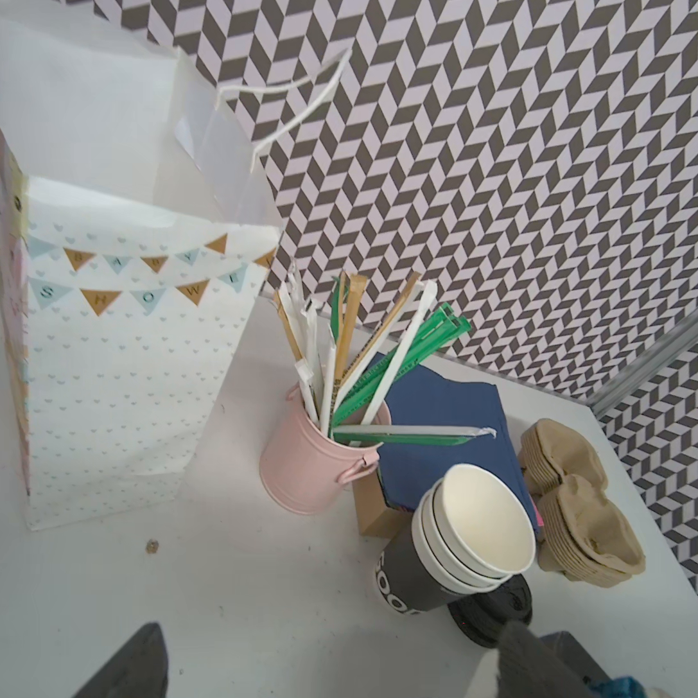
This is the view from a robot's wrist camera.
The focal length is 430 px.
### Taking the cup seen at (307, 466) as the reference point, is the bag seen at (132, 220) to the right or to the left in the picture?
left

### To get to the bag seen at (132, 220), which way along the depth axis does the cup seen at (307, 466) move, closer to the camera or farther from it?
closer

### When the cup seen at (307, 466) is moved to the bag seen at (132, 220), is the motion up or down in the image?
up

